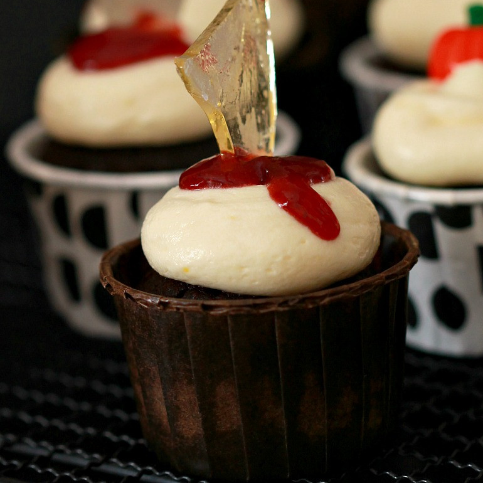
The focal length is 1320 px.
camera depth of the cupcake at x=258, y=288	9.7 inches
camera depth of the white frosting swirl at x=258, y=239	9.7 inches
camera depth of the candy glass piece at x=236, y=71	10.3 inches
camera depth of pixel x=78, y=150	13.5 inches
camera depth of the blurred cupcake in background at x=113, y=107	13.0 inches
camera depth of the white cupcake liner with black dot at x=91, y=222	13.1 inches
